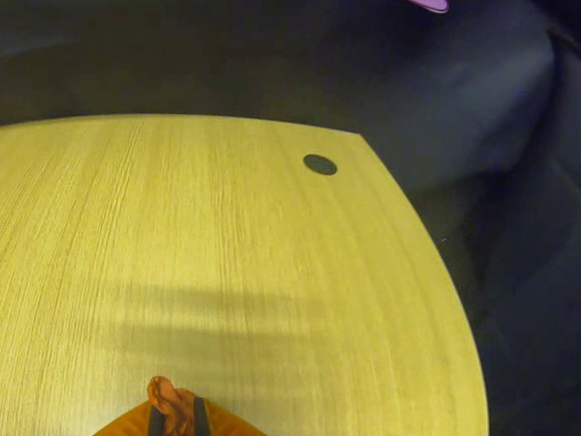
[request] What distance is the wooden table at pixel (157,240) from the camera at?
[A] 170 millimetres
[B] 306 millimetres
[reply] B
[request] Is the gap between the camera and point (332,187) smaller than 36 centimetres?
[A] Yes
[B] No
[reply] B
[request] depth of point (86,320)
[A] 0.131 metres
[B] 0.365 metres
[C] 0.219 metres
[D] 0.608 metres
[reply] C
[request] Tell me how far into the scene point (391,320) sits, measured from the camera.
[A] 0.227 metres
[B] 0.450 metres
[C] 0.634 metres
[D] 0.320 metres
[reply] D
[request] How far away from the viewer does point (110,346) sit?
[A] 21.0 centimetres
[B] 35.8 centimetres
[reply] A
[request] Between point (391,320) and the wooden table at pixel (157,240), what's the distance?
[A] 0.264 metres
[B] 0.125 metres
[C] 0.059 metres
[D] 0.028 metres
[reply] A
